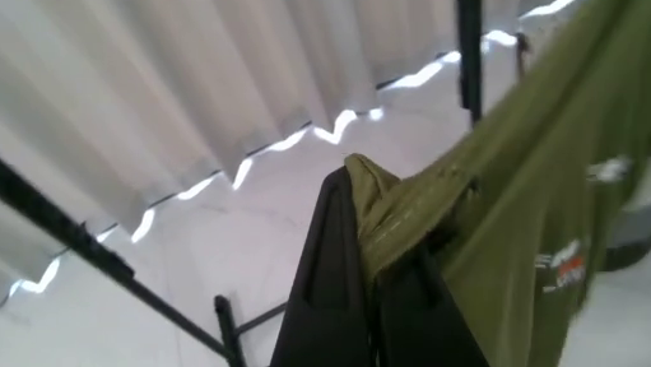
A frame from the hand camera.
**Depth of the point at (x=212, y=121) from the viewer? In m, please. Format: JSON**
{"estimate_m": 1.37}

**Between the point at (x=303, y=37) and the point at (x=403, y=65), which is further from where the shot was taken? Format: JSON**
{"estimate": "point at (x=403, y=65)"}

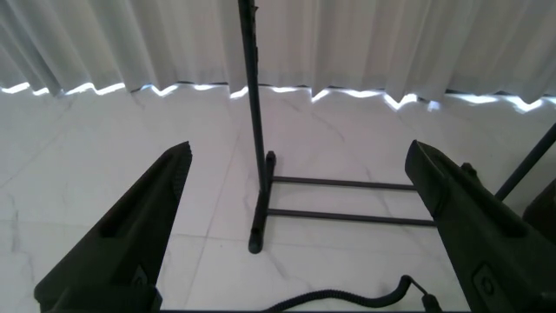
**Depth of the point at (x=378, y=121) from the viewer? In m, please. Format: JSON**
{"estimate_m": 1.26}

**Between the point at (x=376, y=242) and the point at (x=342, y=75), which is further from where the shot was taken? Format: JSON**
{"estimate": "point at (x=342, y=75)"}

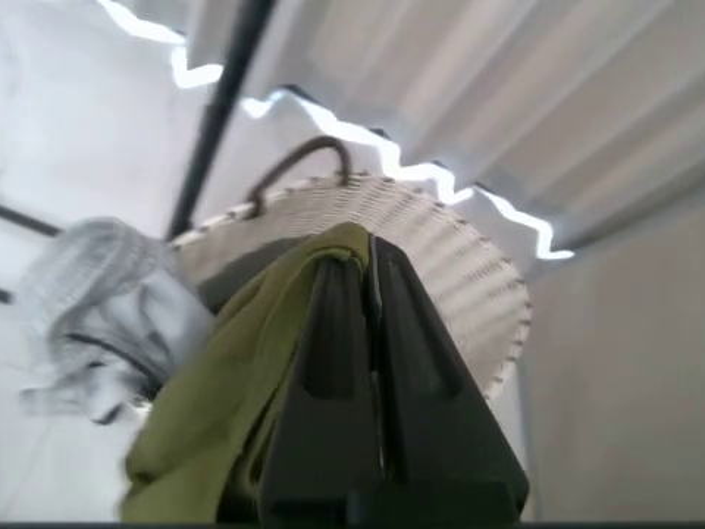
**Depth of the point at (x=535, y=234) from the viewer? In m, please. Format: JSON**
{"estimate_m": 1.48}

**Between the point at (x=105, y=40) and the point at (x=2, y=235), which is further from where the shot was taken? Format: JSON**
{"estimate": "point at (x=105, y=40)"}

